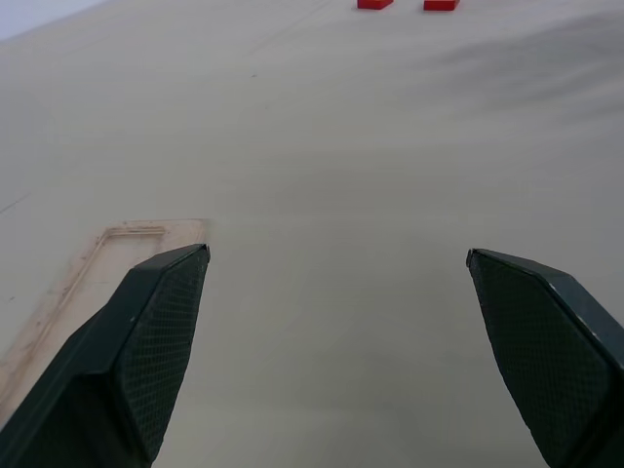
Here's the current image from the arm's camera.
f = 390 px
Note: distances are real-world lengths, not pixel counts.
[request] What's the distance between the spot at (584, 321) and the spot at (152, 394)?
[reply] ~7.4 cm
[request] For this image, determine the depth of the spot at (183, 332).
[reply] ~8.2 cm
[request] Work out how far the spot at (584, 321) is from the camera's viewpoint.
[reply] ~6.2 cm
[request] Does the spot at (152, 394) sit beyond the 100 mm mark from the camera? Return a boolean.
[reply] false
